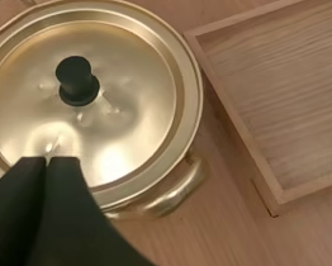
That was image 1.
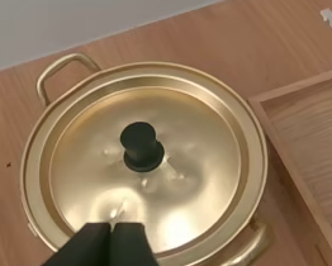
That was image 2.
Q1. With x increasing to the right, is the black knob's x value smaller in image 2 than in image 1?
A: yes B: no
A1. B: no

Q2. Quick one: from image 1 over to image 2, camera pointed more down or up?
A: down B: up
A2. B: up

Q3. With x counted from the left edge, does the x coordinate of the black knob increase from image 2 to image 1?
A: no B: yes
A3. A: no

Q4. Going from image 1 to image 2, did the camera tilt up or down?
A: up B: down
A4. A: up

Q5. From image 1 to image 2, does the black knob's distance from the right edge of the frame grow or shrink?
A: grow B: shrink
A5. B: shrink

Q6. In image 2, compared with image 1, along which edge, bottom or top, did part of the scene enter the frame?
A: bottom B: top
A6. B: top

